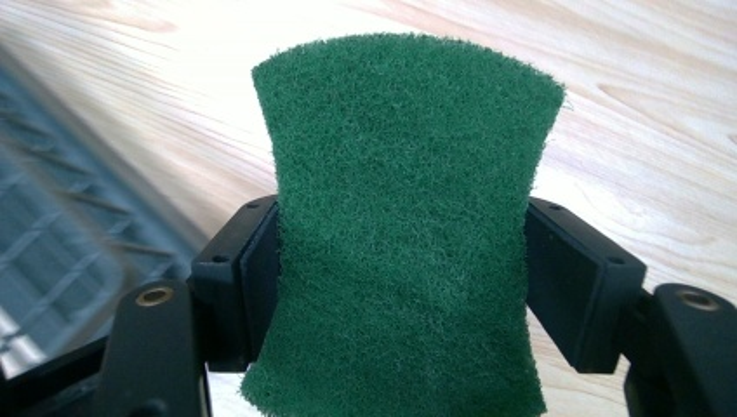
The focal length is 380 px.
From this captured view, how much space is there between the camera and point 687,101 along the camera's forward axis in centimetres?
21.6

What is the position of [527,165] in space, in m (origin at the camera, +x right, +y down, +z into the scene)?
(0.033, -0.009, 0.078)

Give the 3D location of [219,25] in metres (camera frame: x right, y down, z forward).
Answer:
(-0.091, -0.113, 0.232)

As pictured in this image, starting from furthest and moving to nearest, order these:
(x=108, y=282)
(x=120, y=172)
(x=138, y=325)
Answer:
(x=120, y=172)
(x=108, y=282)
(x=138, y=325)

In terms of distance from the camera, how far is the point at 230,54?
22.7 centimetres

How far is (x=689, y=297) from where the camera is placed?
62 mm

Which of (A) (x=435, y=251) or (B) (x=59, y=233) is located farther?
(B) (x=59, y=233)

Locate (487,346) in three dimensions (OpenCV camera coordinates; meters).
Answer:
(0.025, 0.029, 0.079)

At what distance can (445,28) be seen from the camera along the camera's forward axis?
22.8 cm

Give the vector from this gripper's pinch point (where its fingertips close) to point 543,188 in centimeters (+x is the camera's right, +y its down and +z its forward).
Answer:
(8.8, -1.7, 9.5)

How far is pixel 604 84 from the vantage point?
0.219 meters

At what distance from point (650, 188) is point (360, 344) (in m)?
0.206

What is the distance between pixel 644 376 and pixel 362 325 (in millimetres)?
49

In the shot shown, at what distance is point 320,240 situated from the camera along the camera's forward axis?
78mm

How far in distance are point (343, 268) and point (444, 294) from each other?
21 millimetres

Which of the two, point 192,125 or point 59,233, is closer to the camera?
point 59,233

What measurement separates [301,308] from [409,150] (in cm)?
4.0

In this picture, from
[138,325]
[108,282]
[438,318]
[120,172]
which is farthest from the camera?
[120,172]

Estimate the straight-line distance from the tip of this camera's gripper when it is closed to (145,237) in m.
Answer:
0.126

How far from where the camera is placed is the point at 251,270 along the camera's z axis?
0.069 metres

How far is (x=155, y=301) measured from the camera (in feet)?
0.209

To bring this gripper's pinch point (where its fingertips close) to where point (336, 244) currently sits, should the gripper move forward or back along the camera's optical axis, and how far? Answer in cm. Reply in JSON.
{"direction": "back", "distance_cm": 3.5}

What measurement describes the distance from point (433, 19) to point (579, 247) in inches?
7.90

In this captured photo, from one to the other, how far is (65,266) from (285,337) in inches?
5.31

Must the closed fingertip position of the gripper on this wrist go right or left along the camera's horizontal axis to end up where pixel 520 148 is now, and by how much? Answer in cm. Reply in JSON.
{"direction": "right", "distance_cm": 2.3}

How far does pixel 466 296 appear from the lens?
78 mm

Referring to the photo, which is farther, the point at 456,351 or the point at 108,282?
the point at 108,282
